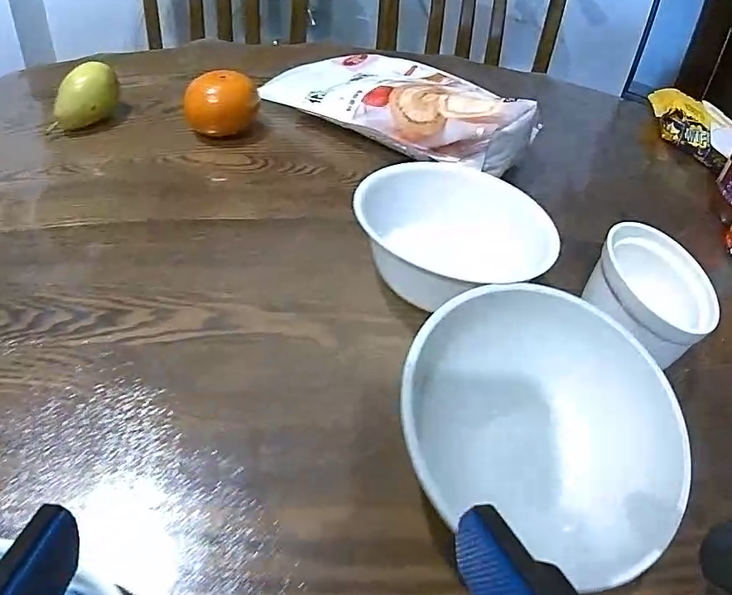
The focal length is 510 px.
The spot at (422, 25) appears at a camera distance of 1252 mm.
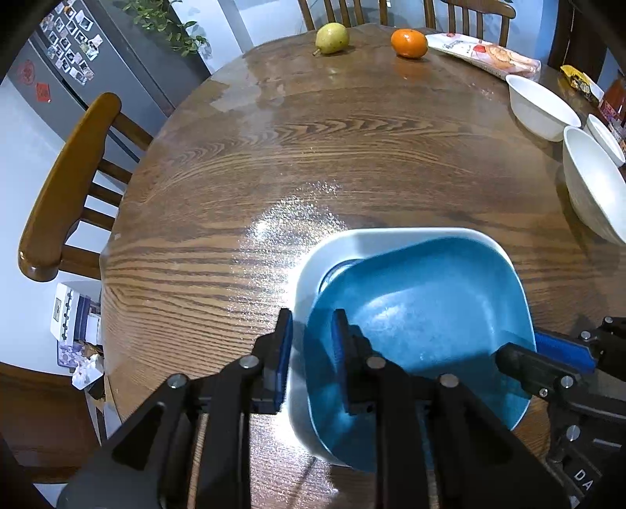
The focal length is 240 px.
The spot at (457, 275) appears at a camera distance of 123 mm.
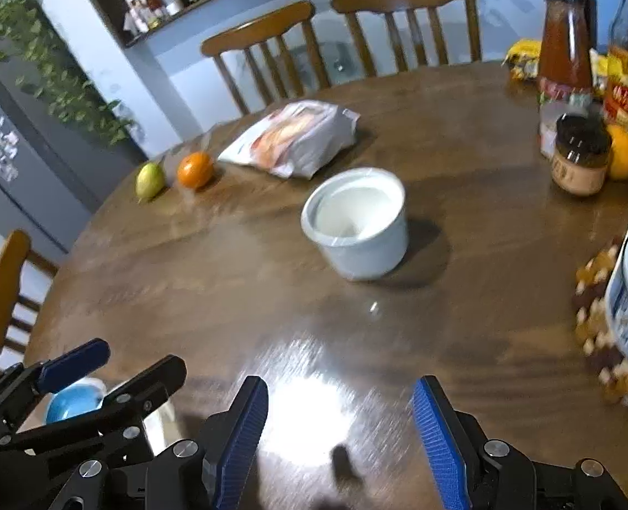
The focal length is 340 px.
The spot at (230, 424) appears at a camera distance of 87 mm.
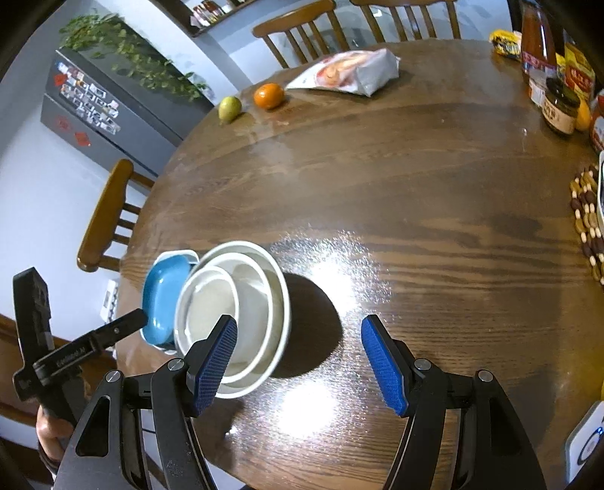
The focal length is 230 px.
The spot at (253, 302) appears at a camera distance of 172 mm.
